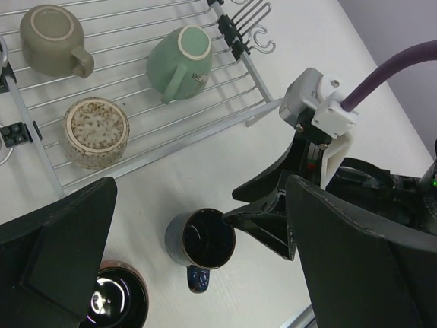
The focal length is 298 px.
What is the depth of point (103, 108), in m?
0.308
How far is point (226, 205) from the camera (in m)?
0.423
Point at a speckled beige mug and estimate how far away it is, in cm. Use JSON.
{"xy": [97, 131], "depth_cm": 29.9}
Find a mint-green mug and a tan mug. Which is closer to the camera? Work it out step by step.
Mint-green mug: pixel (182, 58), depth ≈ 34.3 cm
Tan mug: pixel (49, 35), depth ≈ 29.5 cm
Compare the depths: 29.5 < 34.3
Closer: tan mug
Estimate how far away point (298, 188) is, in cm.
13.2
